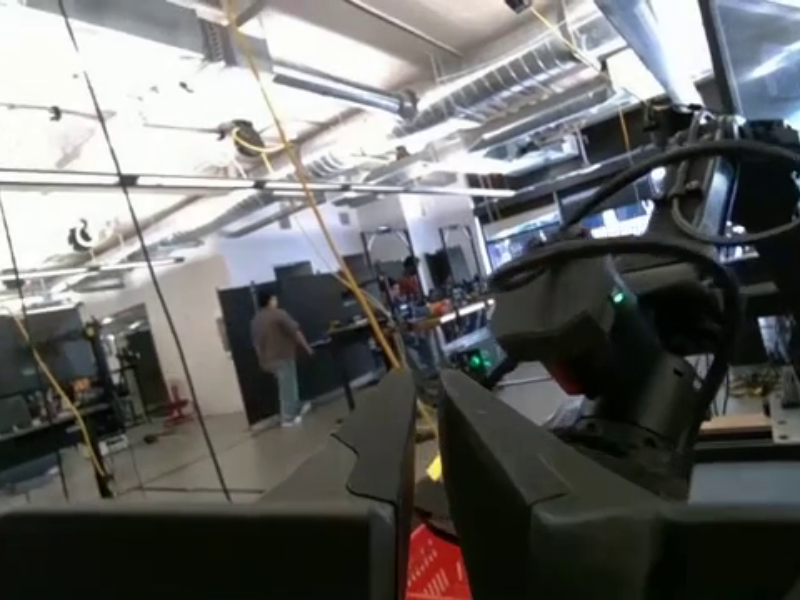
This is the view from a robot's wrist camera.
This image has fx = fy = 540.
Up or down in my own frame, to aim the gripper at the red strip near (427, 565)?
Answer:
Move the gripper down.
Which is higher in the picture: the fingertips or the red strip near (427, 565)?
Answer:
In the picture, the fingertips appear higher than the red strip near (427, 565).
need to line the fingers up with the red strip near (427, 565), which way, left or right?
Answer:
It's right for the red strip near (427, 565).
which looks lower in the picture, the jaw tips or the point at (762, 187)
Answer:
In the picture, the jaw tips appear lower than the point at (762, 187).
